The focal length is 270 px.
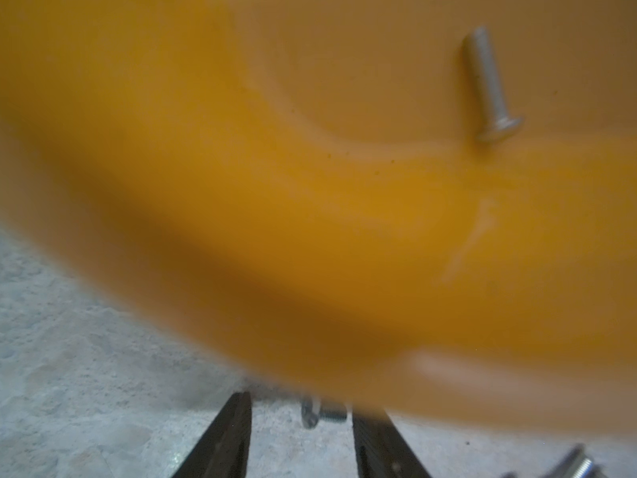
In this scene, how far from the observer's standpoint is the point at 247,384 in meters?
0.090

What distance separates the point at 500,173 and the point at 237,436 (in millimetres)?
99

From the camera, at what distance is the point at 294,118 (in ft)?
0.228

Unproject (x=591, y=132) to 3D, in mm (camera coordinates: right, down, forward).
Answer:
(67, -25, 70)

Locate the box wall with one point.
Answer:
(303, 247)

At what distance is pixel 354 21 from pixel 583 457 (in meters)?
0.157

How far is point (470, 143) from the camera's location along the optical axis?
7.1 cm

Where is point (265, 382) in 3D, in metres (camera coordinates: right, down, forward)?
(-0.018, 0.046, 0.090)

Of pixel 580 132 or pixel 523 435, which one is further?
pixel 523 435

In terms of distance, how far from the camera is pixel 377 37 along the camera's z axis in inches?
2.50

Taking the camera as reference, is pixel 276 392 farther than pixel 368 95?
Yes

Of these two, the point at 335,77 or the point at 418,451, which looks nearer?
the point at 335,77

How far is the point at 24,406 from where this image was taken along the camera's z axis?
0.296 ft

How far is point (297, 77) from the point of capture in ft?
0.218

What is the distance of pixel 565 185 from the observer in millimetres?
74

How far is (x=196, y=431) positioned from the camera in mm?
95

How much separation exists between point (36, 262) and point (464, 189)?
126 mm

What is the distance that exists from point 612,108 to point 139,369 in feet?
0.493
